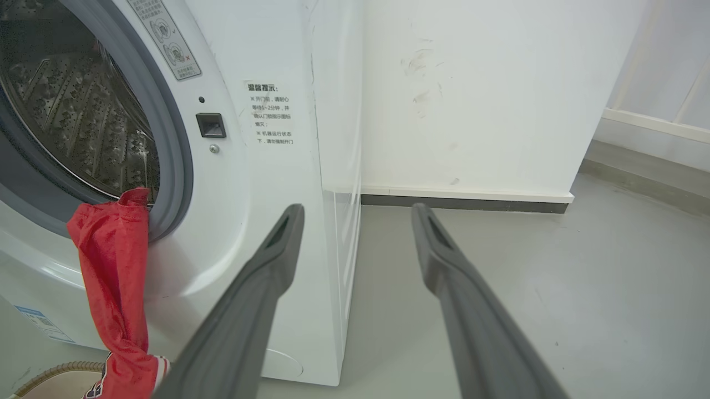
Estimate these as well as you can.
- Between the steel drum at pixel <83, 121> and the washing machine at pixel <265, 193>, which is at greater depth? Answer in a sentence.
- In this photo, of the steel drum at pixel <83, 121> and the washing machine at pixel <265, 193>, the more distant one is the steel drum.
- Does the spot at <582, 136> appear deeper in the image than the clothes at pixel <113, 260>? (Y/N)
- Y.
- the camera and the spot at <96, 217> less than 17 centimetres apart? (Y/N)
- N.
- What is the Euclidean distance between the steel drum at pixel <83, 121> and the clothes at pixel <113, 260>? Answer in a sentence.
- The steel drum at pixel <83, 121> and the clothes at pixel <113, 260> sit about 0.412 metres from each other.
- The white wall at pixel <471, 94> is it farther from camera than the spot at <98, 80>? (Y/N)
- Y.
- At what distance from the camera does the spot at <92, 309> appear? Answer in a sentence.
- The camera is separated from the spot at <92, 309> by 0.312 metres.
